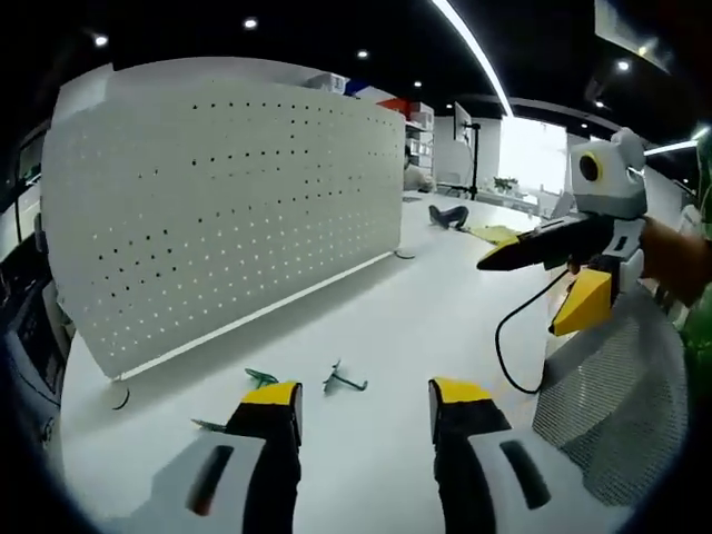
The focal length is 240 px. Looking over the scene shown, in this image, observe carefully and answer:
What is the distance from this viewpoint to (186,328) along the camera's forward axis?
0.268 metres

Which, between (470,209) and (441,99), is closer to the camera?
(470,209)

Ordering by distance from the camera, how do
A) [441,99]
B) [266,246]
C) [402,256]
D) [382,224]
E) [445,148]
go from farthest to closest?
1. [445,148]
2. [441,99]
3. [402,256]
4. [382,224]
5. [266,246]

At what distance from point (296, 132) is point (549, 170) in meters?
5.633

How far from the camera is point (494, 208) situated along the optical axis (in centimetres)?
146.9

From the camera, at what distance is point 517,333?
32.0cm

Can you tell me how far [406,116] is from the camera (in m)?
4.131

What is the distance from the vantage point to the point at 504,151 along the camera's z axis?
411.2 cm

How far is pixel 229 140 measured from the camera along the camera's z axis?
0.787 feet

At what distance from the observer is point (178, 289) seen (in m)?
0.248

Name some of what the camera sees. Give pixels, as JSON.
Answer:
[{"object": "light strip", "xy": [474, 50]}]

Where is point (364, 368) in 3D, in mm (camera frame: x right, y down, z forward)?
(3, 120, 276)

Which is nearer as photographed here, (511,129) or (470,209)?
(470,209)

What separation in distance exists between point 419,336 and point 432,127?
527.1 cm

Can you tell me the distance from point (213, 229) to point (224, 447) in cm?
29.3

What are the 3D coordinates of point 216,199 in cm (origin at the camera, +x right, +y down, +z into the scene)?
(-19.3, -9.6, 25.8)

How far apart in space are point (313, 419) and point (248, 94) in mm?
416

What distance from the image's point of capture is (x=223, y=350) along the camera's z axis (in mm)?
284
